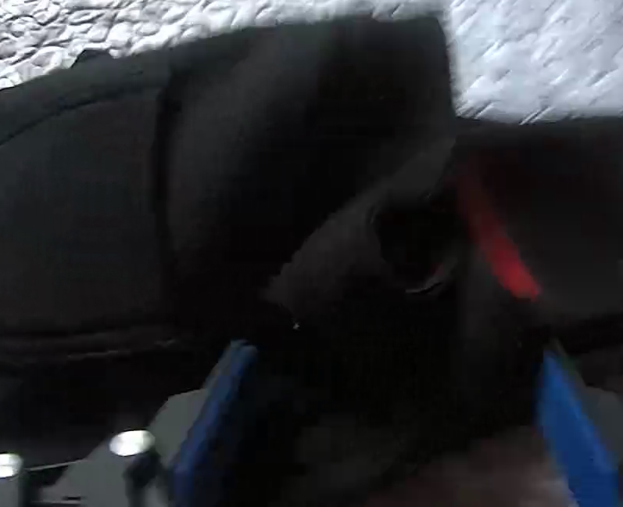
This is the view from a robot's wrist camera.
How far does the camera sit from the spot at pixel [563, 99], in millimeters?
approximately 293 mm
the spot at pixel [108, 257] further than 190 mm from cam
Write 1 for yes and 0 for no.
0
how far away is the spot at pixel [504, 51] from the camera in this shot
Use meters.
approximately 0.310 m
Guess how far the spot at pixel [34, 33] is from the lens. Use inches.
approximately 10.3 in
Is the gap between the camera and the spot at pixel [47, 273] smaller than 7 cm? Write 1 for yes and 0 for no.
0
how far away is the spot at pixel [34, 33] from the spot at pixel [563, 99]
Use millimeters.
approximately 374 mm
